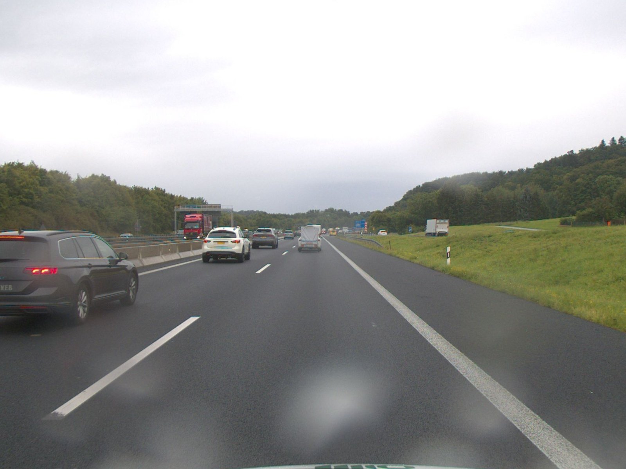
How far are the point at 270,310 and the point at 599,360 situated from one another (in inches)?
248

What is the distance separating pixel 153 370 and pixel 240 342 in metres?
1.95

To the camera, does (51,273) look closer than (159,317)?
Yes

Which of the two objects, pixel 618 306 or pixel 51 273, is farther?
pixel 618 306

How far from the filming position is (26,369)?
23.5 feet

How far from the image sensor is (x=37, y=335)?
9.17 m

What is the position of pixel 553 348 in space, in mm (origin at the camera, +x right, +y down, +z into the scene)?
(3204, 1459, 8355)

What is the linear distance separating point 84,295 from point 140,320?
3.26 feet

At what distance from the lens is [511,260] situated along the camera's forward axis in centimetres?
2919

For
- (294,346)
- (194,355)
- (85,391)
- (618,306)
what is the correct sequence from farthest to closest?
(618,306)
(294,346)
(194,355)
(85,391)

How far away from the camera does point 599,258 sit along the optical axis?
22.1 metres

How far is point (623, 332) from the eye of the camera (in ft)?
32.3

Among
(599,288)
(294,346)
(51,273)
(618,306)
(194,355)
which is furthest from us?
(599,288)

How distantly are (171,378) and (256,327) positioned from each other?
3613mm

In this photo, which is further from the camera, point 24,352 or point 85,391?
point 24,352

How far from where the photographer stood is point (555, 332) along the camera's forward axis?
987 centimetres

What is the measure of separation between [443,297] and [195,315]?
6348mm

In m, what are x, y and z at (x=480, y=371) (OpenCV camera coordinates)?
(1.86, 1.46, 7.00)

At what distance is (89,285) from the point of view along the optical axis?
10.3m

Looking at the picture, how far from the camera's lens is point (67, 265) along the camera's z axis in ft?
31.6

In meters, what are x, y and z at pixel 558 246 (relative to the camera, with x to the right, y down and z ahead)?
(10.96, 0.50, 27.94)

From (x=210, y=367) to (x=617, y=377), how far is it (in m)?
4.47

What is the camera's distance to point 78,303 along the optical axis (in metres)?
10.1
